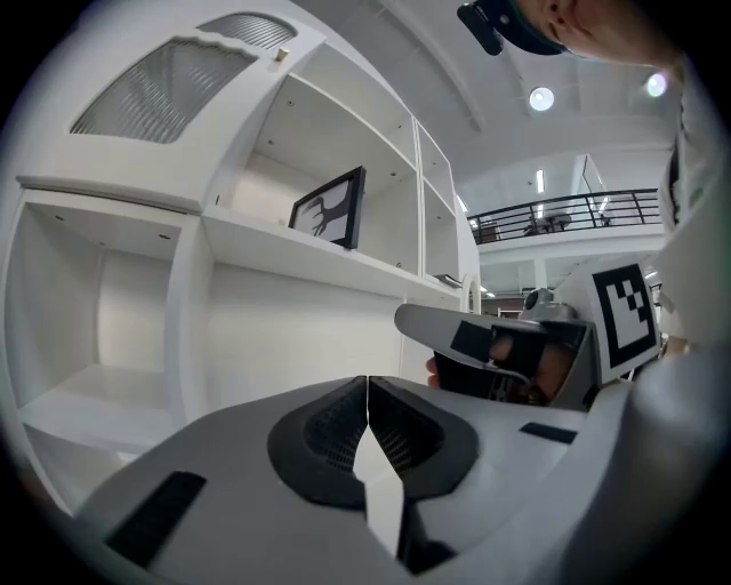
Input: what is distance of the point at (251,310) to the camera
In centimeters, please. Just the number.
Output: 35.2
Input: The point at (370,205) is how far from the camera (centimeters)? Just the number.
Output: 54.7
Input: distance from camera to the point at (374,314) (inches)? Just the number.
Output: 24.3
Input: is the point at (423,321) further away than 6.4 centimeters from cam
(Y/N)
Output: Y
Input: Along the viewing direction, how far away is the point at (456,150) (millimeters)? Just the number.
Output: 3491
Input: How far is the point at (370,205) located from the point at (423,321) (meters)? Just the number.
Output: 0.536
